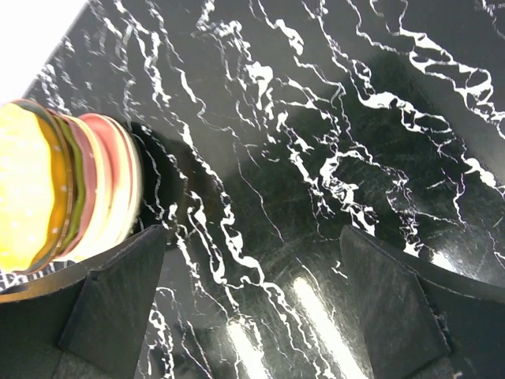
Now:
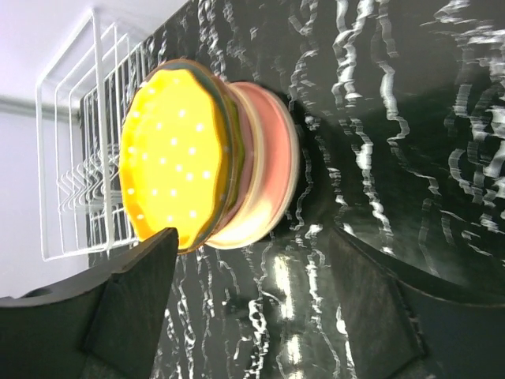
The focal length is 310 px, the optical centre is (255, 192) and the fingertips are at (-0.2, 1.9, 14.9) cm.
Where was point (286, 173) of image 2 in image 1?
[129, 166]
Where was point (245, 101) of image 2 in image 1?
[79, 120]
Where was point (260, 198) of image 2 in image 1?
[114, 194]
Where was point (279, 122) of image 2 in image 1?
[114, 131]
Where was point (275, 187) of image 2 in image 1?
[124, 181]
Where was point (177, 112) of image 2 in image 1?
[17, 144]
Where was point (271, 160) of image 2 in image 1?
[114, 161]
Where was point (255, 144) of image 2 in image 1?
[93, 147]
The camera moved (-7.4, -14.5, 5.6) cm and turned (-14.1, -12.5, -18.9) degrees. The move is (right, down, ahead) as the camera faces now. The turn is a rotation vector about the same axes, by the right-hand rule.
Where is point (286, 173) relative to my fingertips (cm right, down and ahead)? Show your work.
In image 1: (129, 166)
Lens distortion: small
Without the rotation = (129, 166) rotated by (14.1, 12.5, 18.9) degrees = (224, 61)
Shift in y = 61 - 173 = -112 px
Pixels from centre = 61 - 192 = -131 px
Depth = (focal length * move down - pixels from centre * move ahead) / shift = (310 * (-14.5) - (-131) * 5.6) / (-112) = (-4495 - (-733.6)) / (-112) = -3761.4 / (-112) = 33.6 cm
Right of the camera = (x - centre x) * depth / focal length = (286 - 255) * 33.6 / 310 = 3.4 cm
Down from the camera = (y - centre y) * depth / focal length = (173 - 192) * 33.6 / 310 = -2.1 cm
From the fingertips = (right, down, depth) - fingertips = (3.4, -2.1, 33.6) - (-0.2, 1.9, 14.9) = (3.6, -4.0, 18.7) cm
Between the fingers? no
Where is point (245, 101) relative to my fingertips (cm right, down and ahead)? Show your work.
In image 1: (79, 120)
Lens distortion: small
Without the rotation = (79, 120) rotated by (14.1, 12.5, 18.9) degrees = (190, -1)
Shift in y = -1 - 101 = -102 px
Pixels from centre = -1 - 192 = -193 px
Depth = (focal length * move down - pixels from centre * move ahead) / shift = (310 * (-14.5) - (-193) * 5.6) / (-102) = (-4495 - (-1080.8)) / (-102) = -3414.2 / (-102) = 33.5 cm
Right of the camera = (x - centre x) * depth / focal length = (245 - 255) * 33.5 / 310 = -1.1 cm
Down from the camera = (y - centre y) * depth / focal length = (101 - 192) * 33.5 / 310 = -9.8 cm
From the fingertips = (right, down, depth) - fingertips = (-1.1, -9.8, 33.5) - (-0.2, 1.9, 14.9) = (-0.9, -11.7, 18.6) cm
Between the fingers? no
